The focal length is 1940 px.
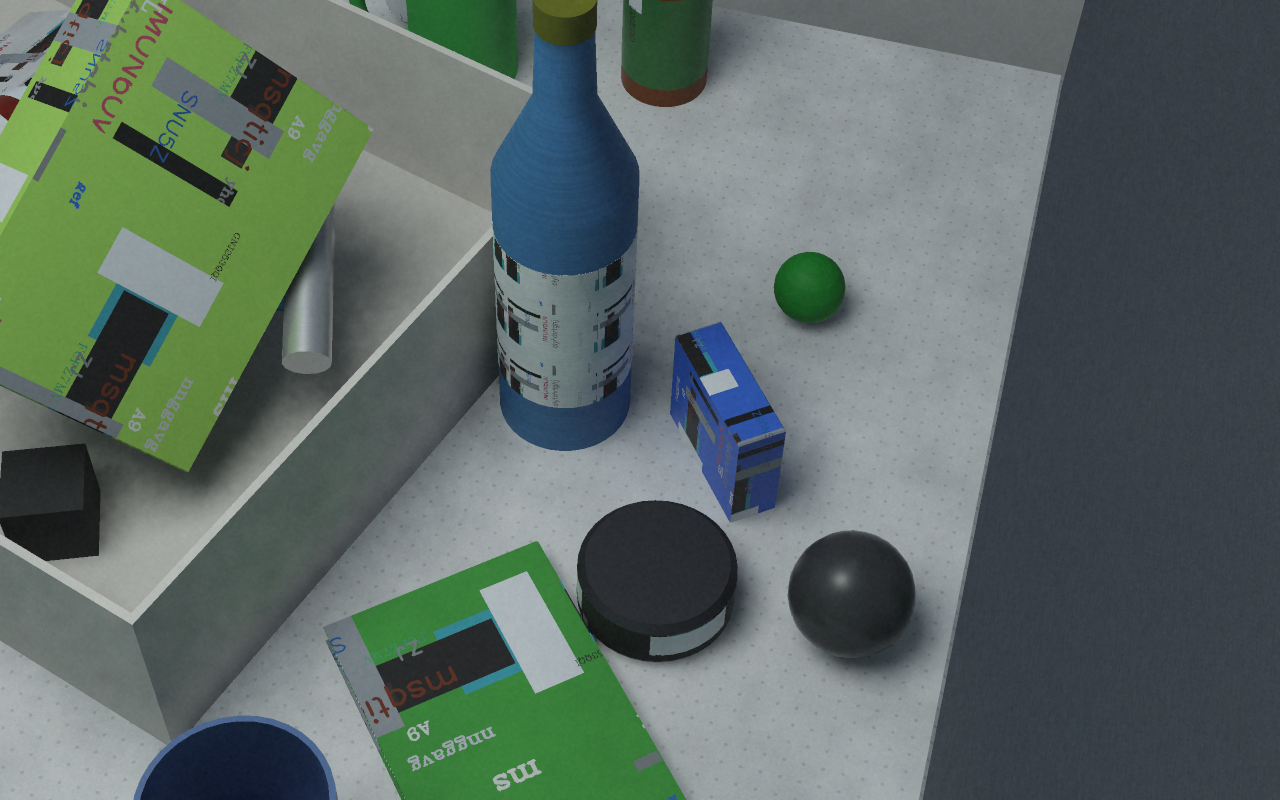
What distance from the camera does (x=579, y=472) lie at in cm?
110.2

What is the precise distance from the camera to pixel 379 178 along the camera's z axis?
1236 mm

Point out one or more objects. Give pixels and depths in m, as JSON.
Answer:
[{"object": "box", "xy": [726, 421], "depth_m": 1.037}, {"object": "can", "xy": [656, 580], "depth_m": 1.017}]

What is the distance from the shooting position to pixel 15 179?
959mm

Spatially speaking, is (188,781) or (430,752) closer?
(188,781)

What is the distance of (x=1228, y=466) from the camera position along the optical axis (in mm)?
2002

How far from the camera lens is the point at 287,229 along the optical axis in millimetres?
1042

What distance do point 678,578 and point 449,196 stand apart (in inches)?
13.24

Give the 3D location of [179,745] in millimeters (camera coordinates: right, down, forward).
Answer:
(-209, 157, 884)

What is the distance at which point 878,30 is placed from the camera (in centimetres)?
159.6

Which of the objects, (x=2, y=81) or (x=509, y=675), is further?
(x=2, y=81)

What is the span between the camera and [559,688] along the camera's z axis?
999mm

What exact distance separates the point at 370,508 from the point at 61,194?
0.238 m

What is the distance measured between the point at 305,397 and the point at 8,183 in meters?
0.228

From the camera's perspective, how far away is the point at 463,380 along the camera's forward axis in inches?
43.37

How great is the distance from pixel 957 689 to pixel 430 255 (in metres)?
0.845

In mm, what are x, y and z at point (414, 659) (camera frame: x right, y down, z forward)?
(-117, 134, 1007)

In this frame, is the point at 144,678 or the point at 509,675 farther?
the point at 509,675
